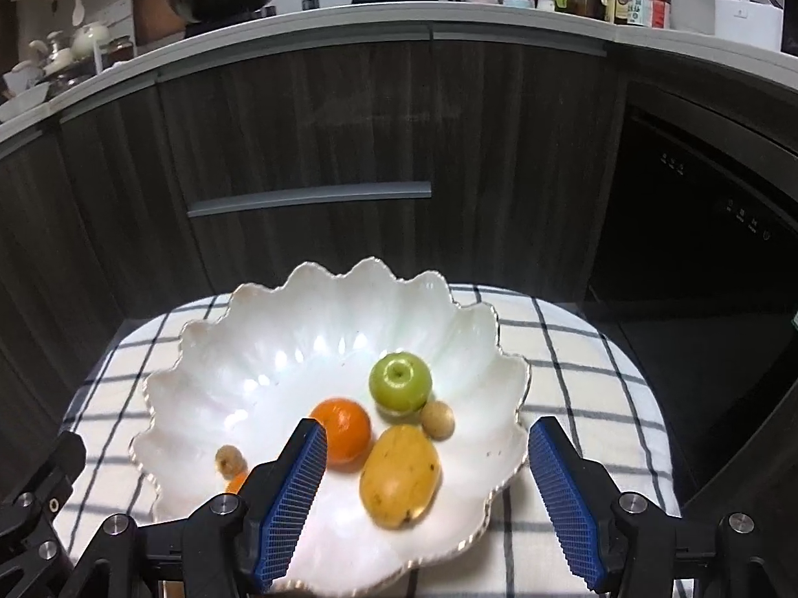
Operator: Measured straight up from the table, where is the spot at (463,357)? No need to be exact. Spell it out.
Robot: four centimetres
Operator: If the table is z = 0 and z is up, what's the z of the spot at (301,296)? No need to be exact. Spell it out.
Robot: five centimetres
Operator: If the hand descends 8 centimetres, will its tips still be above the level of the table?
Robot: yes
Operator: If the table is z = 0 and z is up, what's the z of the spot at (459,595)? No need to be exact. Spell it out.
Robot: zero centimetres
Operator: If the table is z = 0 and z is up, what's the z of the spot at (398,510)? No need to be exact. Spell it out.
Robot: four centimetres
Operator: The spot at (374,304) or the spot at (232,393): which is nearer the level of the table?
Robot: the spot at (232,393)
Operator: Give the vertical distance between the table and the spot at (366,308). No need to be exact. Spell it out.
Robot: four centimetres
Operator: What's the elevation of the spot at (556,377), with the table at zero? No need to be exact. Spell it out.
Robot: zero centimetres
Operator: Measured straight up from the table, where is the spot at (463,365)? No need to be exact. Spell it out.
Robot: three centimetres
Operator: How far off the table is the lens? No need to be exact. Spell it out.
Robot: twenty-seven centimetres
